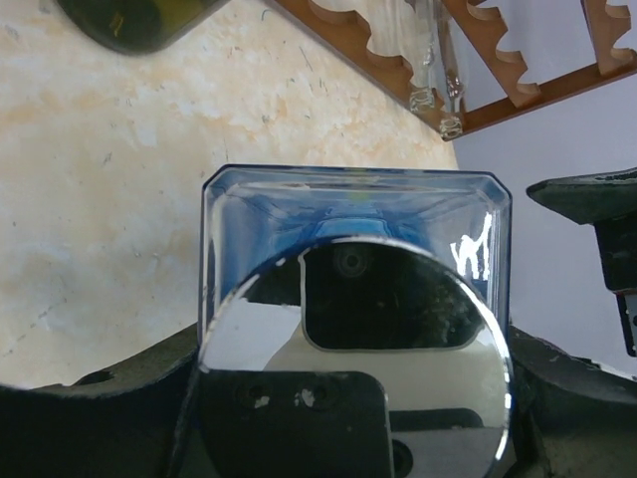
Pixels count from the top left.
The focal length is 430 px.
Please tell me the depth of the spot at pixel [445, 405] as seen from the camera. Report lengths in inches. Around 2.7 in
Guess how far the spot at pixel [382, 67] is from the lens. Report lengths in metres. Around 0.480 m
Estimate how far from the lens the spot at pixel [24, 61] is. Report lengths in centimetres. Around 21.7 cm
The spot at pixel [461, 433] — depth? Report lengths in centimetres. Around 6.8 cm
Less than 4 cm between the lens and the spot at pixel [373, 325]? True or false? False
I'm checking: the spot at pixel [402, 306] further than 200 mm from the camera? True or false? False
